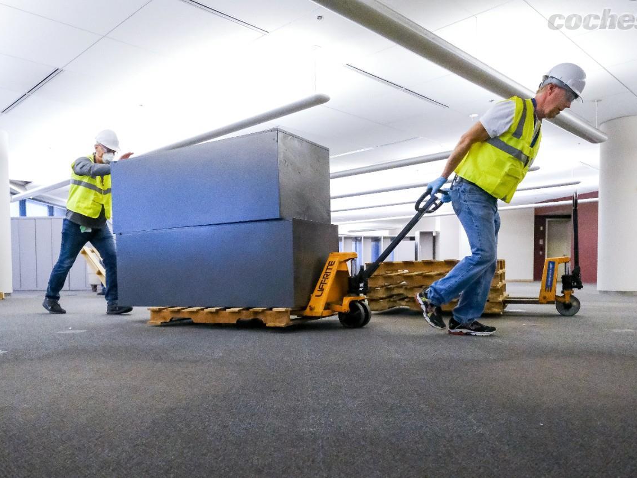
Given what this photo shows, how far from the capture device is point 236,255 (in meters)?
3.93

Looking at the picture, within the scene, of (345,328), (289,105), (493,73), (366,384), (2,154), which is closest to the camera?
(366,384)

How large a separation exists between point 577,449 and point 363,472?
605mm

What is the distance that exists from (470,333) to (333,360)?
54.8 inches

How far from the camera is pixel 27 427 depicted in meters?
1.45

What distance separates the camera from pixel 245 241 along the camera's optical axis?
3899 millimetres

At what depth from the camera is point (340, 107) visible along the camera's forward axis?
8626 mm

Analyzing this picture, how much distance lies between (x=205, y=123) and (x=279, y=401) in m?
8.69

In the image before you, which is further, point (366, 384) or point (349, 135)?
point (349, 135)

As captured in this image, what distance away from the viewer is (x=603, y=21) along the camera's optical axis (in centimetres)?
550

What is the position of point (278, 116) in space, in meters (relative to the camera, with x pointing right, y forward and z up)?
(-0.71, 7.89, 2.14)

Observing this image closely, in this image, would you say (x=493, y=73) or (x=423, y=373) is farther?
(x=493, y=73)

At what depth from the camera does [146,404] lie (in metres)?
1.68

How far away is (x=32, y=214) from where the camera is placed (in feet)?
65.8

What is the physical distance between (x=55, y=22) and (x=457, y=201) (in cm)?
543

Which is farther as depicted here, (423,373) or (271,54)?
(271,54)

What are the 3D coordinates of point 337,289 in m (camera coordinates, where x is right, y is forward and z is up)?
(0.17, 4.02, -0.46)

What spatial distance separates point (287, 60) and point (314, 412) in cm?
609

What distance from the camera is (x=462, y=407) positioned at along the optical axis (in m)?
1.59

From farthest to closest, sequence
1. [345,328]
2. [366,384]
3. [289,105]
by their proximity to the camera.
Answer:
1. [289,105]
2. [345,328]
3. [366,384]

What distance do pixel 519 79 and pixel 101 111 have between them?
25.2 ft

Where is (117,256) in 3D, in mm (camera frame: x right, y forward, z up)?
(-2025, 4572, -175)

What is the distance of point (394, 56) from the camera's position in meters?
6.48
